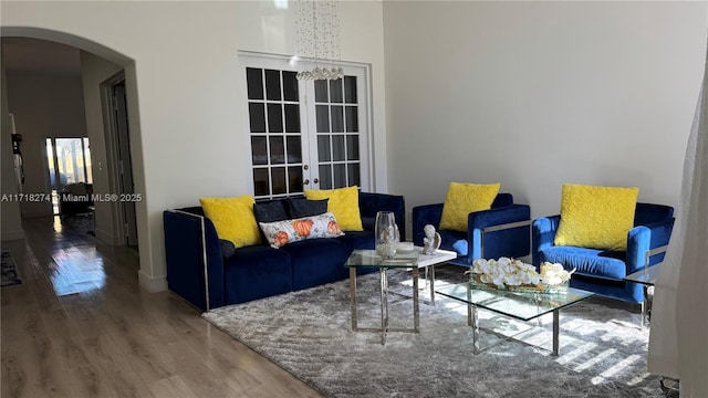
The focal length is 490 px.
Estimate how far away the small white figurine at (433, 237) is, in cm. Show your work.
Edges: (430, 224), (430, 254)
Physical size ~ 21.3 cm
Size in pixels = 254 - 224 = 30 px
Depth = focal length * physical size / size in pixels = 490 * 21.3 / 30 = 347.9 cm
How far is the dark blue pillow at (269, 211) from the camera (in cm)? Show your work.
Edges: (253, 213), (287, 208)
Physical size ~ 31.7 cm
Size in pixels = sqrt((287 - 253)**2 + (213 - 208)**2) = 34 px
Depth = focal length * physical size / size in pixels = 490 * 31.7 / 34 = 456.9 cm
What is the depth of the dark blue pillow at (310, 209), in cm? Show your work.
Edges: (288, 207), (328, 206)
Physical size ~ 38.1 cm
Size in pixels = sqrt((328 - 288)**2 + (207 - 206)**2) = 40 px
Depth = focal length * physical size / size in pixels = 490 * 38.1 / 40 = 466.7 cm
